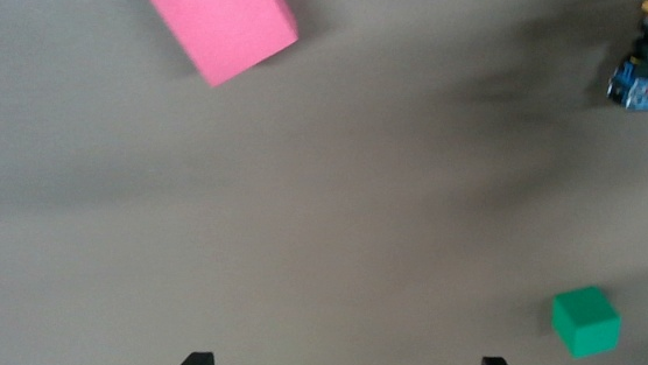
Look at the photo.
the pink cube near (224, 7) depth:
10in
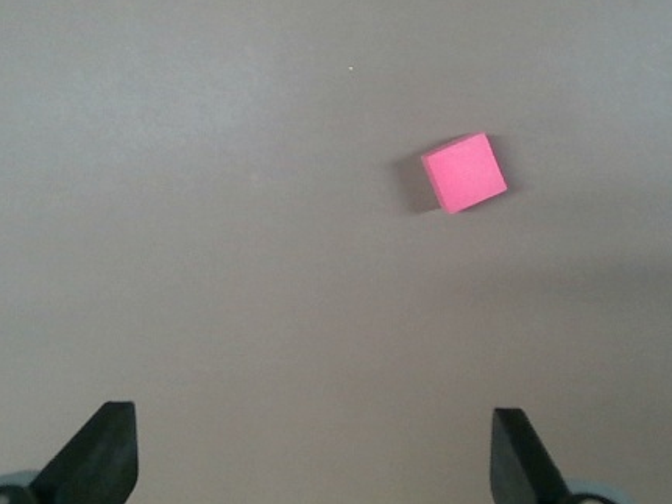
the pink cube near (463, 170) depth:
22in
